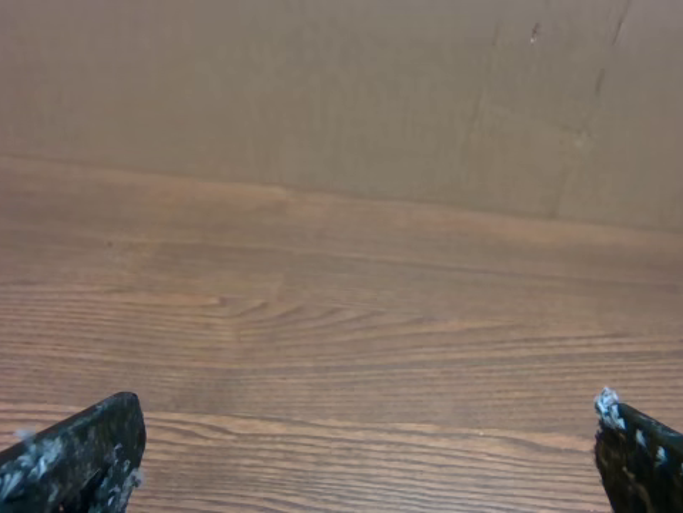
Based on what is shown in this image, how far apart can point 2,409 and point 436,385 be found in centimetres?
27.5

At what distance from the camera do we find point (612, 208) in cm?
62.7

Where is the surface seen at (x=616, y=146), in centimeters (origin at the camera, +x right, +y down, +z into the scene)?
(36.6, -14.7, 58.4)

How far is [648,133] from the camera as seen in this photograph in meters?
0.574

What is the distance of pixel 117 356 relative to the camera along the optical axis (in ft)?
1.098

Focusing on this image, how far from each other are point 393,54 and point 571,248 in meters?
0.320

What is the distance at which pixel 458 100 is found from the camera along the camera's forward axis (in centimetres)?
56.5

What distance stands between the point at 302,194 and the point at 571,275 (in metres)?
0.339

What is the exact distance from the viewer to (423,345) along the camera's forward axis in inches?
14.68

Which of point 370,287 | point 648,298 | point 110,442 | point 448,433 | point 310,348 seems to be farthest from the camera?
point 648,298

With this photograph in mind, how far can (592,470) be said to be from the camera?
0.282 metres

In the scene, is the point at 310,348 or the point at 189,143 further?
the point at 189,143

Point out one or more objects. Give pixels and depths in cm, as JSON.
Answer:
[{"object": "brown cardboard wall", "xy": [377, 86], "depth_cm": 56.0}]

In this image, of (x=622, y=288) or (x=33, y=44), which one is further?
(x=33, y=44)

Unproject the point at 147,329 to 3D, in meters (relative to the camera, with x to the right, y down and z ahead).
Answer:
(-0.146, 0.055, 0.360)

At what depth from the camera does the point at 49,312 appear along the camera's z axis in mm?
368

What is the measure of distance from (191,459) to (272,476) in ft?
0.156

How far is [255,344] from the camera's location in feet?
1.173
